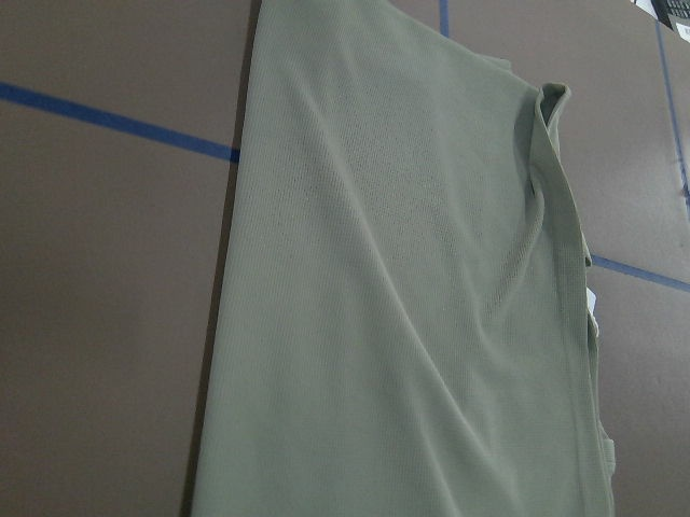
Prompt: farther from camera: the point at x=501, y=19 or the point at x=129, y=434? Return JSON.
Response: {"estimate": "point at x=501, y=19"}

Prompt: Tell me the distance from the camera to the point at x=536, y=151. (Unit: m) Round it. Return JSON.
Response: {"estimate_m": 0.48}

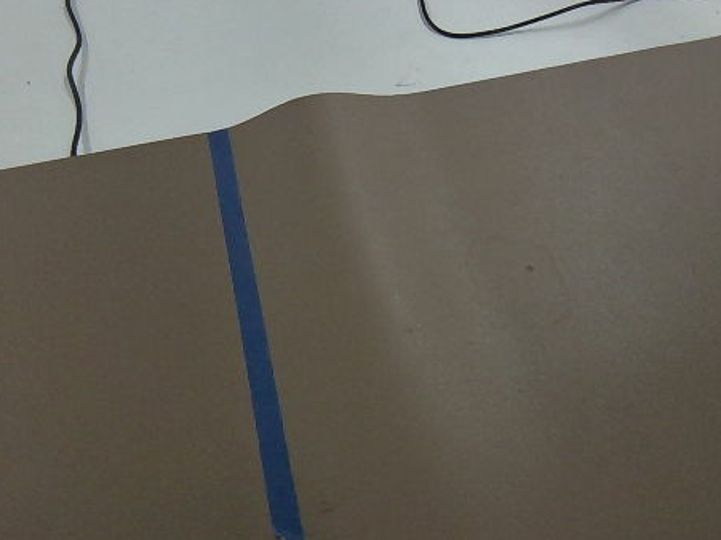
Prompt: Tell me the distance from the camera to the point at x=267, y=516. (Unit: m) Round it. Return JSON.
Response: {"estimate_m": 0.27}

